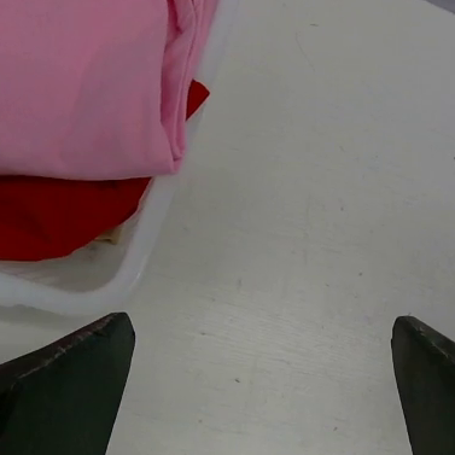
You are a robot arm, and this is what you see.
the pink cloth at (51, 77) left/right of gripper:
left
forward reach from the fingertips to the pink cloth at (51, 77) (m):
0.177
